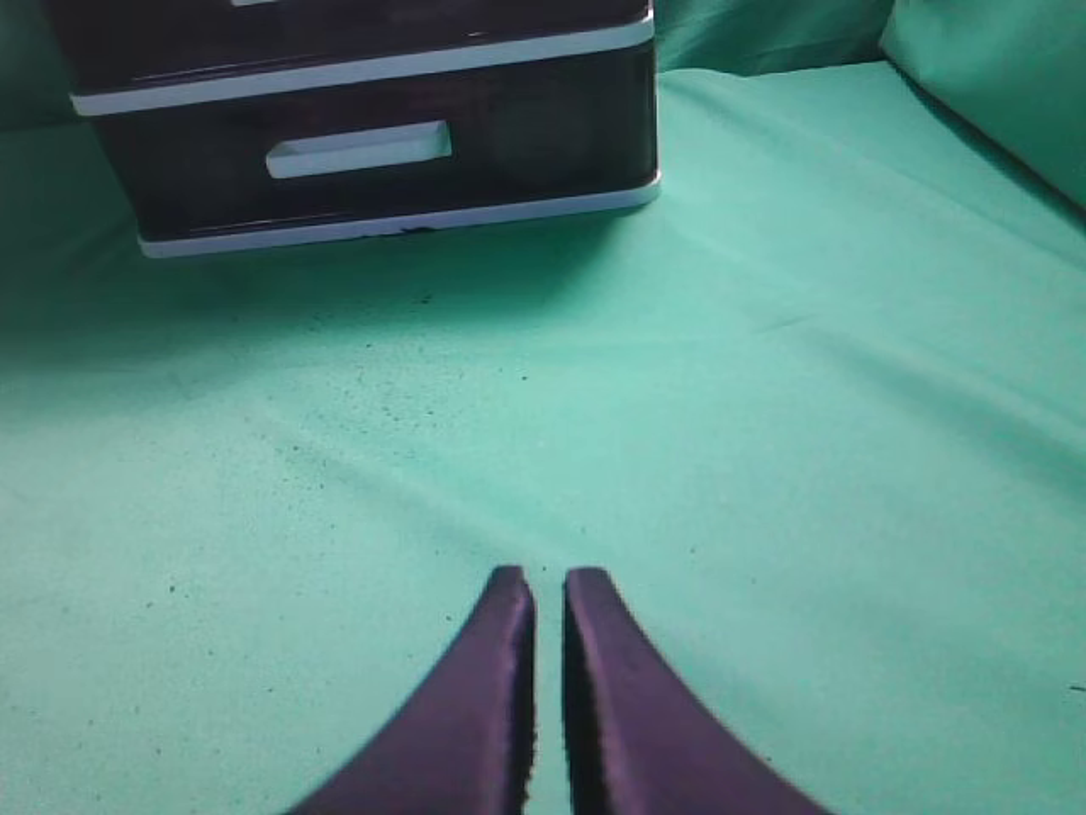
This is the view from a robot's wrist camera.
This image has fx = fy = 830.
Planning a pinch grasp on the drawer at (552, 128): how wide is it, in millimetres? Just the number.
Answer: 78
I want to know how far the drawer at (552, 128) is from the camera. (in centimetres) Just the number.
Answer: 46.7
